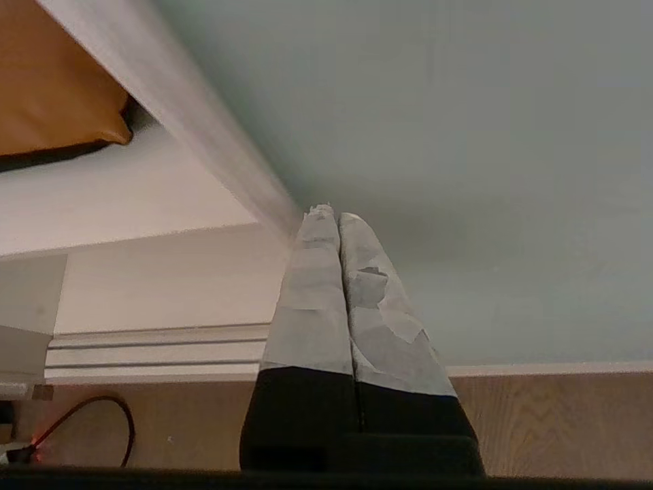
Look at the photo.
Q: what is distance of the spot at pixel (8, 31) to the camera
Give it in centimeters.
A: Approximately 37.7 cm.
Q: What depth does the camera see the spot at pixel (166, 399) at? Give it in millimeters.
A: It's about 914 mm away.
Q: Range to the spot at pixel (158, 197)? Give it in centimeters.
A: About 42.6 cm.
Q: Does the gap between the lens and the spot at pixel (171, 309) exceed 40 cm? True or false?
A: true
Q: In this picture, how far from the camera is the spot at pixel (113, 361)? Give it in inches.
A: That's 35.2 in.
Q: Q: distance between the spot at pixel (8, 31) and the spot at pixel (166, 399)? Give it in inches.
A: I'd say 29.7 in.
